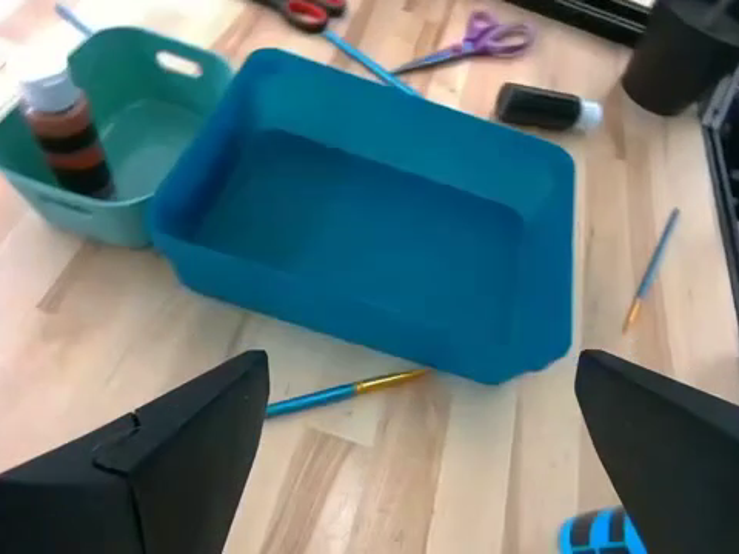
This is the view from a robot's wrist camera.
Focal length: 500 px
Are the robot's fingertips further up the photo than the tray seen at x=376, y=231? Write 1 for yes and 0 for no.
0.

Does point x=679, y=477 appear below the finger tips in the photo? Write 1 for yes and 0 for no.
1.

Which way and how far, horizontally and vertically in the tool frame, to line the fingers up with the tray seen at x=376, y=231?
Go 0.014m to the left and 0.039m down.

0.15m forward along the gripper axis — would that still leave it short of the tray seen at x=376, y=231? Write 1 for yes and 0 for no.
1

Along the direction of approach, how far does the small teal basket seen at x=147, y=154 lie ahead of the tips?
0.284m in the pointing direction.

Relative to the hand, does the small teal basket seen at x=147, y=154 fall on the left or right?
I'd say left.

